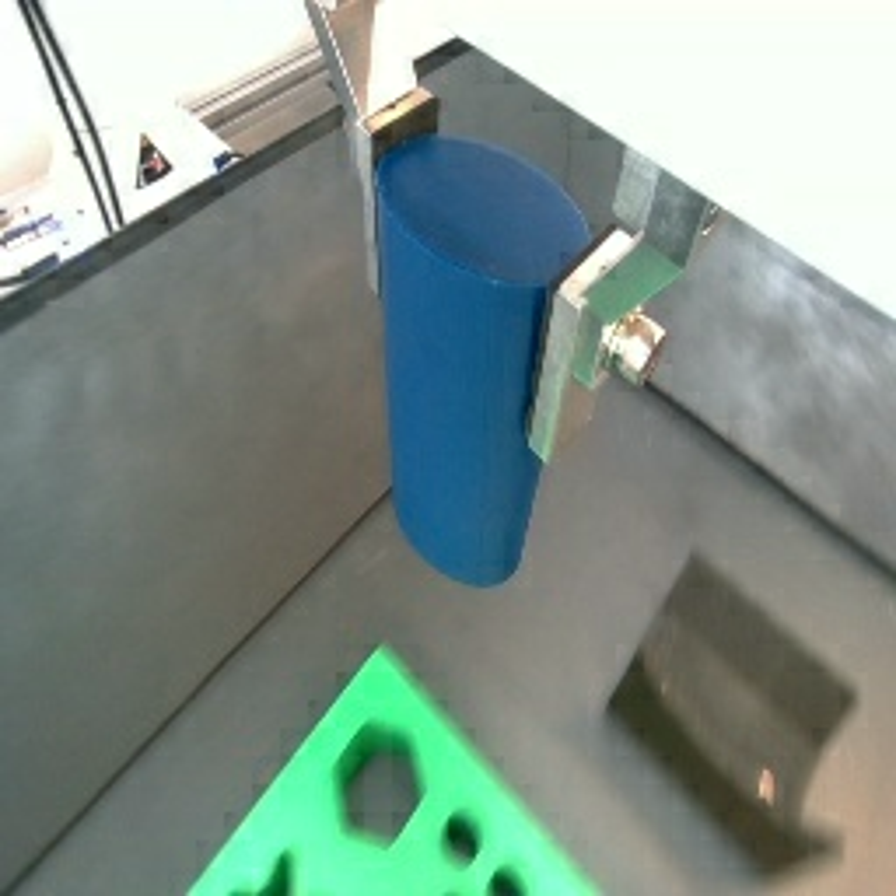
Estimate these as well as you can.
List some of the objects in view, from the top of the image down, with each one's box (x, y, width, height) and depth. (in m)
dark grey curved block: [609, 556, 245, 316], 0.383 m
green board with holes: [189, 648, 409, 248], 0.315 m

